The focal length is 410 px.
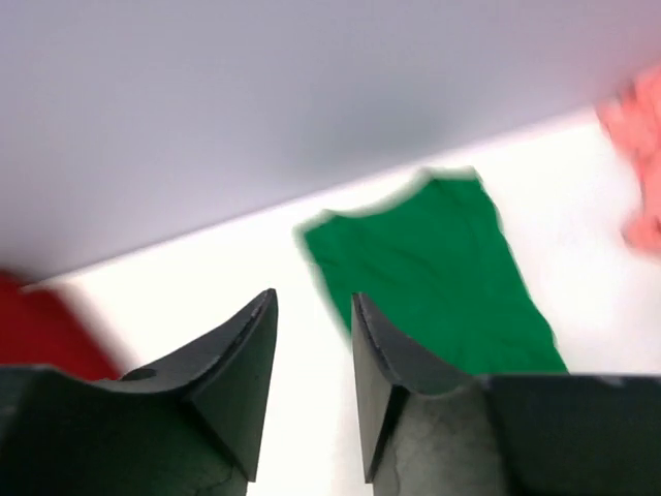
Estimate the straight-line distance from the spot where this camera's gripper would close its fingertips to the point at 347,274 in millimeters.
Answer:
294

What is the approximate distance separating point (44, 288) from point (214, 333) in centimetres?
43.9

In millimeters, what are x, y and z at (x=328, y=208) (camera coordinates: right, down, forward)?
(0, -51, 487)

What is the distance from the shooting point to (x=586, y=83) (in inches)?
18.11

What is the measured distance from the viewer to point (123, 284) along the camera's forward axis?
0.459 metres

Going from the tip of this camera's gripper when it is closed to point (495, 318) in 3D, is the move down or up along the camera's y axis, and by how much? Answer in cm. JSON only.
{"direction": "down", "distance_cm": 5.1}

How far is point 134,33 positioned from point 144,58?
1.8 centimetres

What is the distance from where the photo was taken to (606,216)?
0.466 m

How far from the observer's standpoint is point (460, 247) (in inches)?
17.21

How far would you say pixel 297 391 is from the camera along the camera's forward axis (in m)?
0.404

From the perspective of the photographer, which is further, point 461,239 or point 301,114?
point 461,239

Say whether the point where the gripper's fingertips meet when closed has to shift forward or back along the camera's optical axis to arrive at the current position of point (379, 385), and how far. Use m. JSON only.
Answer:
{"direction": "back", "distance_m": 0.077}

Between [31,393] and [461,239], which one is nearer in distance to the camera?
[31,393]

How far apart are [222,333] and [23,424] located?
6.9 centimetres

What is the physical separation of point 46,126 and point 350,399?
34.4cm

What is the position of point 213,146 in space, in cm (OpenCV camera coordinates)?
(-10.3, -9.3, 35.9)

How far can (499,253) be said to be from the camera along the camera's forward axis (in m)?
0.434

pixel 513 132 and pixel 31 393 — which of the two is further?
pixel 513 132

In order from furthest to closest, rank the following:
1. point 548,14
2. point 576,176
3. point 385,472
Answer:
point 576,176, point 548,14, point 385,472

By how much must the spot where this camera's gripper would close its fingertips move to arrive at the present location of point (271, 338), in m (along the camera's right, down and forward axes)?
(-0.013, 0.011, -0.017)

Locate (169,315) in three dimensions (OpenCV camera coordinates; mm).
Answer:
(-174, 71, 442)

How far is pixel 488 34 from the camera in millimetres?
345

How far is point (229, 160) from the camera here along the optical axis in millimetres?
383

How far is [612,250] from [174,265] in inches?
19.62

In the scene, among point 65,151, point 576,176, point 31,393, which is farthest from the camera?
point 576,176

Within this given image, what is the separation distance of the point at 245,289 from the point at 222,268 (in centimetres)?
3.9

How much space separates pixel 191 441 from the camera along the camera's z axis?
0.199ft
